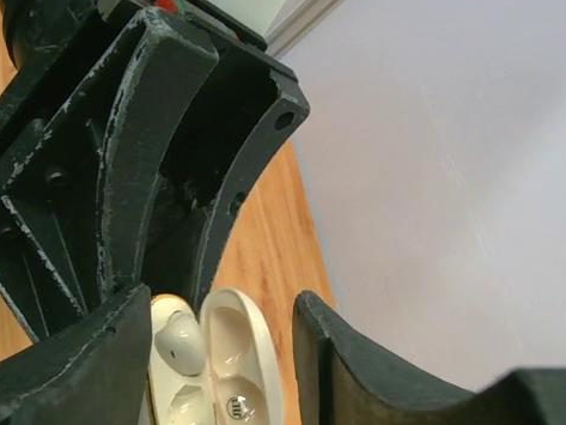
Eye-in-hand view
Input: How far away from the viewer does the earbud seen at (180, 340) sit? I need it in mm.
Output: About 149 mm from the camera.
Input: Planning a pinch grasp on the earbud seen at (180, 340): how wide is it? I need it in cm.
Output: Just about 1.6 cm.
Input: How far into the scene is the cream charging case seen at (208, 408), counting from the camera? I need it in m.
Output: It's about 0.152 m away.
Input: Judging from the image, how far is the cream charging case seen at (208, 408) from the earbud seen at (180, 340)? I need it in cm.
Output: Somewhere around 2.3 cm.
